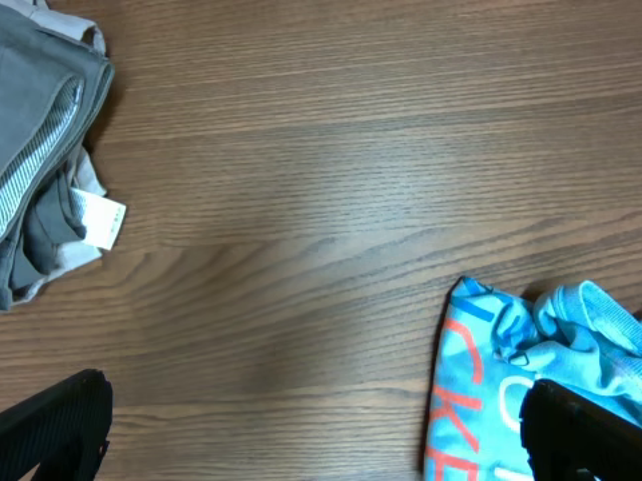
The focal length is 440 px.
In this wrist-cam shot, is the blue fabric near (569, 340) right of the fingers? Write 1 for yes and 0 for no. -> 1
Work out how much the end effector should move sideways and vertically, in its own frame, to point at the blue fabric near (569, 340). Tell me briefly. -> It's 18.0 cm right and 12.8 cm down.
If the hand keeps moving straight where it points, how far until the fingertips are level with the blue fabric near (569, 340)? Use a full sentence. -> The forward offset of the blue fabric near (569, 340) from the gripper's fingertips along the gripper's pointing direction is 17.7 cm.
